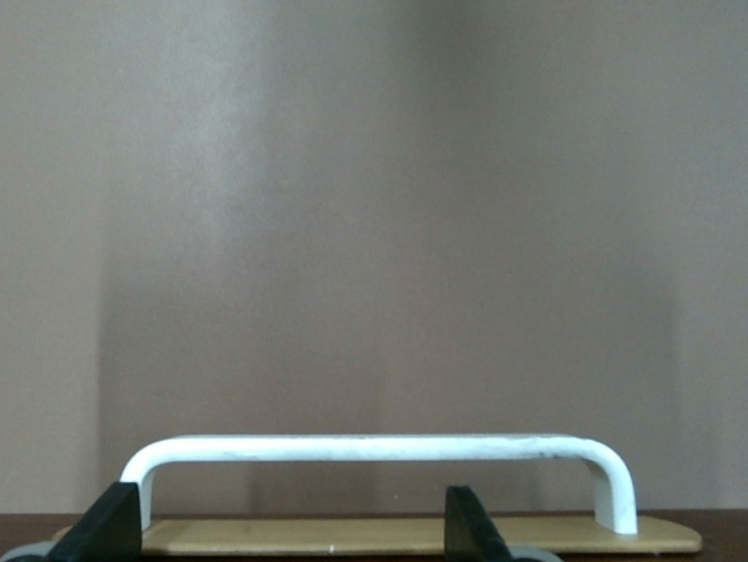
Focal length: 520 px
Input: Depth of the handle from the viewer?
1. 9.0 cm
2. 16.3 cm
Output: 2
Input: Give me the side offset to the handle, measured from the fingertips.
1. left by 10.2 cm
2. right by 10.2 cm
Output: 2
